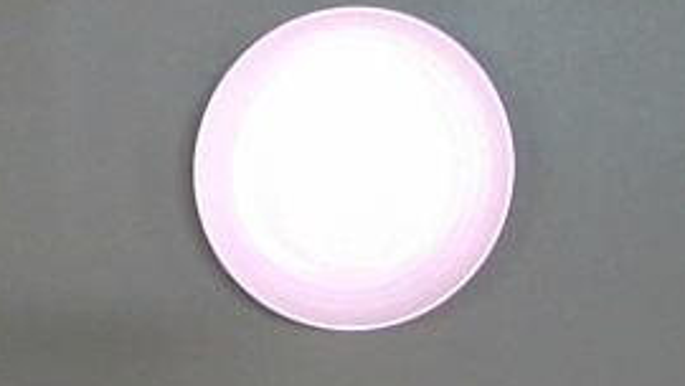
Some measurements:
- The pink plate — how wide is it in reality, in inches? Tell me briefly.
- Around 7.8 inches across.
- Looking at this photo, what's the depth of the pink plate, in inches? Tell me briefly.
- It's about 24.5 inches away.
